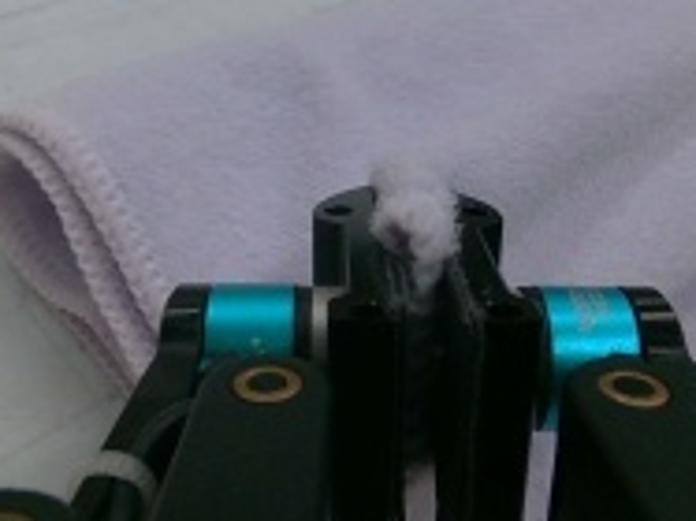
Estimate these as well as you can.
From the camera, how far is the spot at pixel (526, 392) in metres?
0.079 m.
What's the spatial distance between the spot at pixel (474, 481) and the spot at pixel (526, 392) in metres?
0.010 m.
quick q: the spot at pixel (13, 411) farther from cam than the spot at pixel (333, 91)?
No.
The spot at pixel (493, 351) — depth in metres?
0.078 m.
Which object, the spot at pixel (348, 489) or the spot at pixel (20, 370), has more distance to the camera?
The spot at pixel (20, 370).
